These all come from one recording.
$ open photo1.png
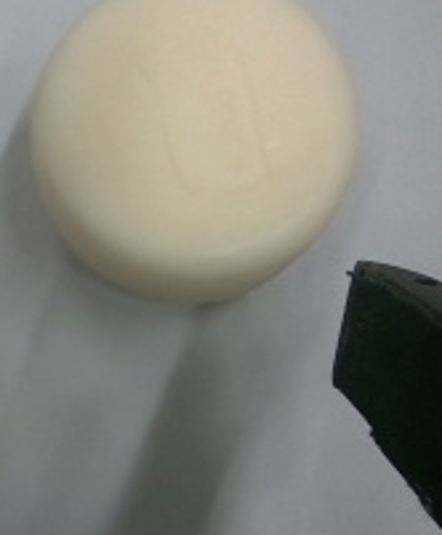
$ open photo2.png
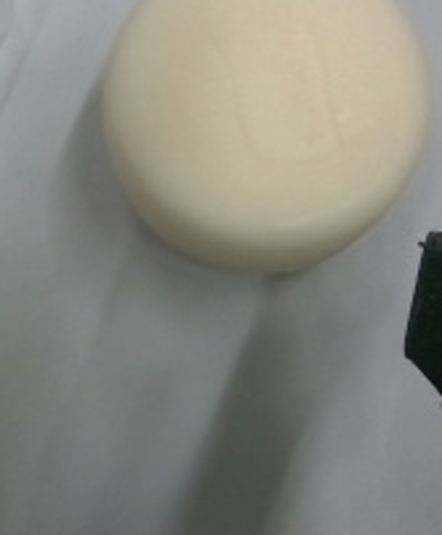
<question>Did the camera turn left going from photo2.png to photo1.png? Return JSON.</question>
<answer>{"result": "no"}</answer>
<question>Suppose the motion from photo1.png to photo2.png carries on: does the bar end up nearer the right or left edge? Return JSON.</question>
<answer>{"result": "right"}</answer>
